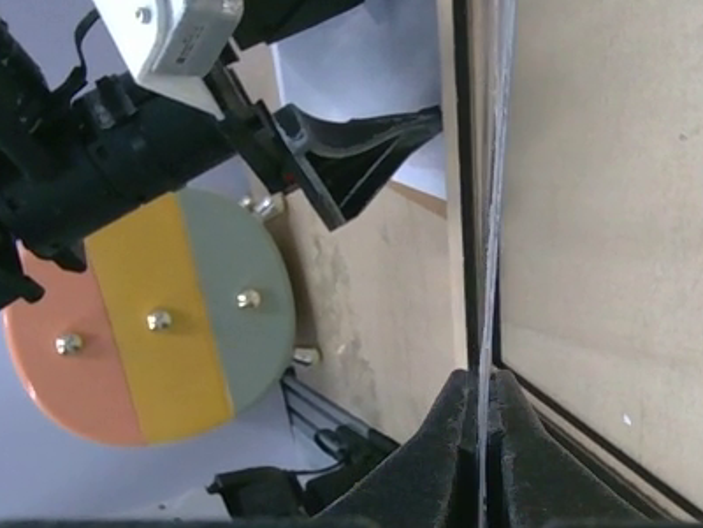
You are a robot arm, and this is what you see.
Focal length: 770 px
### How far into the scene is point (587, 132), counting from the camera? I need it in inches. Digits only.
12.5

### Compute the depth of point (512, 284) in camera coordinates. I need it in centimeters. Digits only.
40.6

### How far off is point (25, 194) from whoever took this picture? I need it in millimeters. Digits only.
370

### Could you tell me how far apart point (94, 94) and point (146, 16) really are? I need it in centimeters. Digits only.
9.0

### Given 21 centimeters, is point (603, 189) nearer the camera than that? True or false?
false

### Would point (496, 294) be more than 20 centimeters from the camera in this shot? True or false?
true

